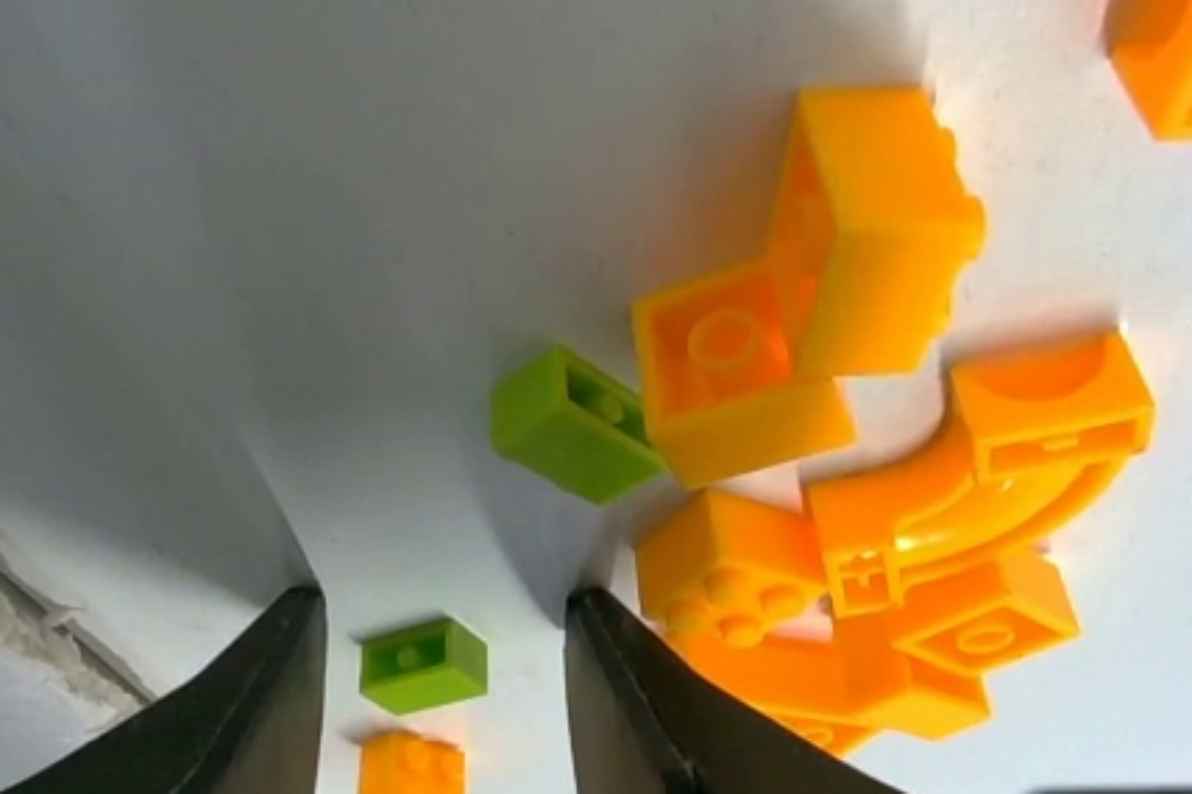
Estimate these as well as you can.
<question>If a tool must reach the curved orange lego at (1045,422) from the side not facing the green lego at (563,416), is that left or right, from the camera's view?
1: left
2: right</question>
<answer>2</answer>
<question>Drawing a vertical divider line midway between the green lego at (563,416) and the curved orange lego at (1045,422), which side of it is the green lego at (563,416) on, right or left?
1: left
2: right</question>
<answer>1</answer>
